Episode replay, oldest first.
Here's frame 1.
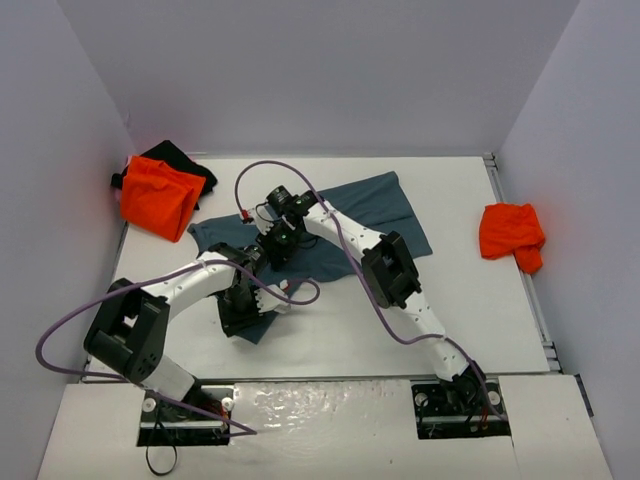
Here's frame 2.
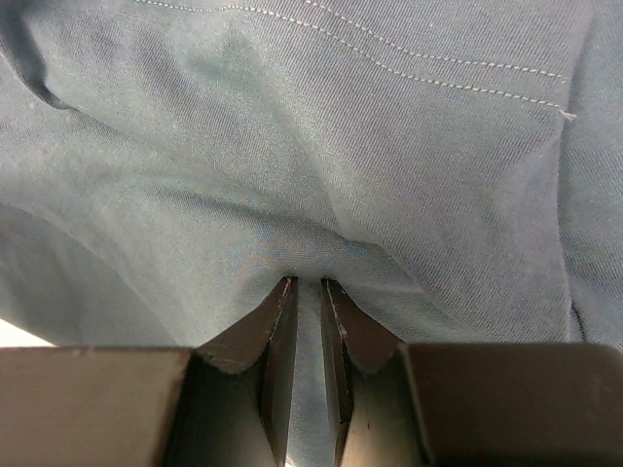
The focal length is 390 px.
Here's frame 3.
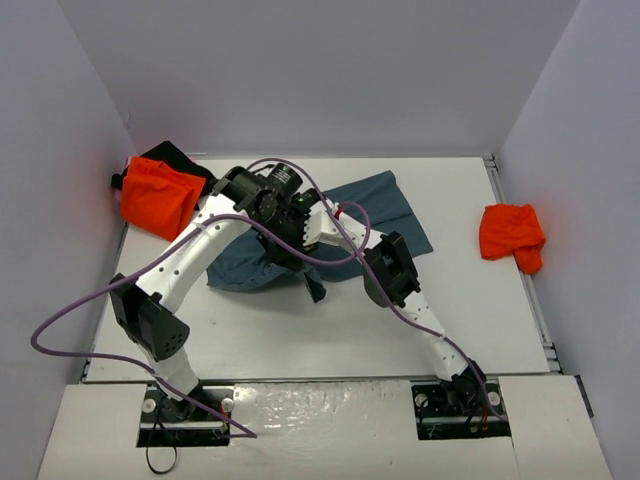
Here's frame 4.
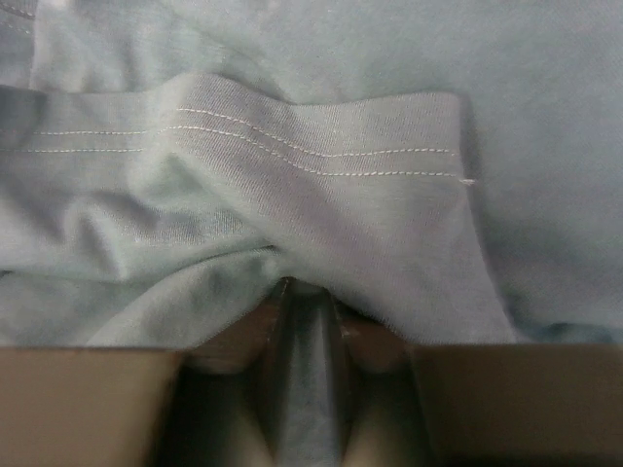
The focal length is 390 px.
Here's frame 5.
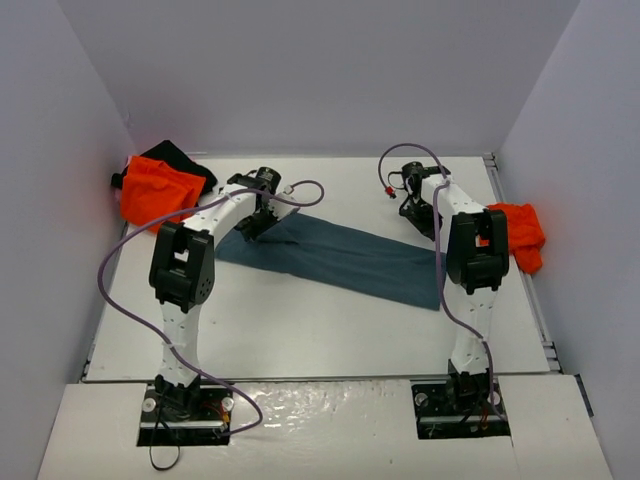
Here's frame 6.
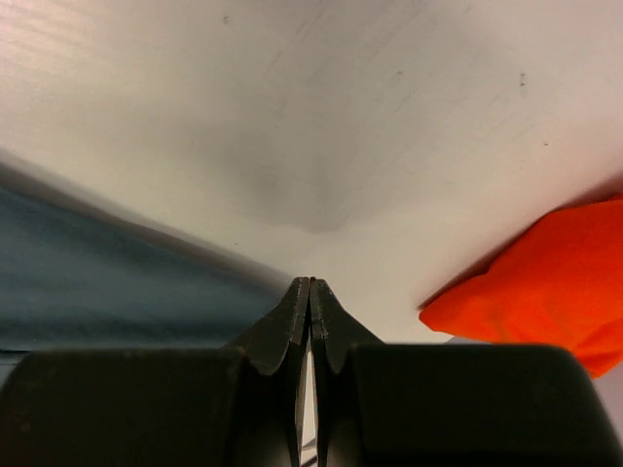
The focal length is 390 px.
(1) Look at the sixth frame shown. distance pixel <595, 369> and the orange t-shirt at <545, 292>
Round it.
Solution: Straight line: 5 inches.
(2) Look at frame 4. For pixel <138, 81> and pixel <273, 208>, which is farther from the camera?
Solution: pixel <138, 81>
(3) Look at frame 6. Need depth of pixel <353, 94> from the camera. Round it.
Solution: It's 5 inches away.
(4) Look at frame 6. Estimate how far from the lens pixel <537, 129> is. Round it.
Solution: 7 inches or so.
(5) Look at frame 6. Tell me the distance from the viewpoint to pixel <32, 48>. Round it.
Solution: Depth: 3 inches.
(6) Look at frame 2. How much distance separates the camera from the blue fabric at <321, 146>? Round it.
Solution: Around 5 inches.
